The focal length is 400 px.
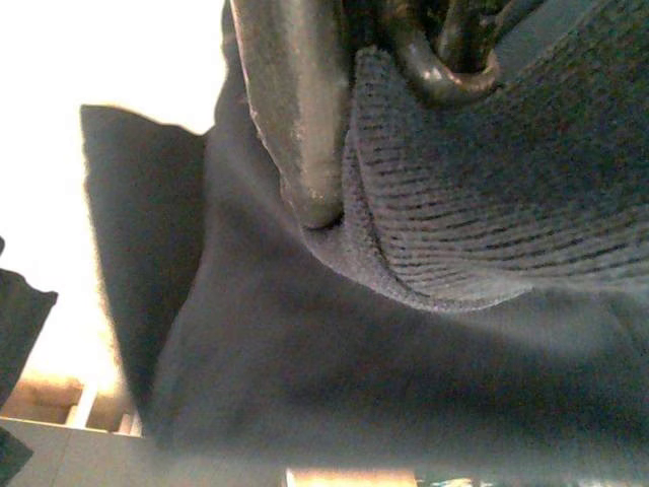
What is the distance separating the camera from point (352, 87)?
0.05 metres

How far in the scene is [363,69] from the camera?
0.176 feet

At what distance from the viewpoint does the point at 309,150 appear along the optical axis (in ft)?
0.19

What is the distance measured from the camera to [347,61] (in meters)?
0.05

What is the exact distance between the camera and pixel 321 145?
58mm
